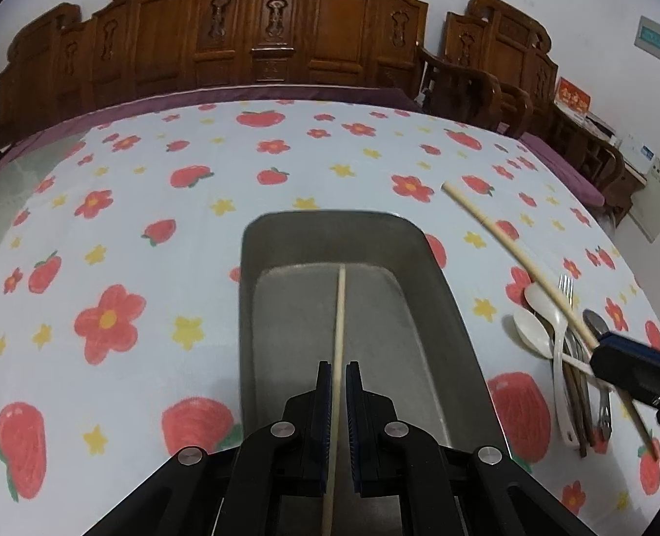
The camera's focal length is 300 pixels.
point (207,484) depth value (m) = 0.058
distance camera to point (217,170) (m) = 0.323
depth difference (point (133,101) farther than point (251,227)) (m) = 0.667
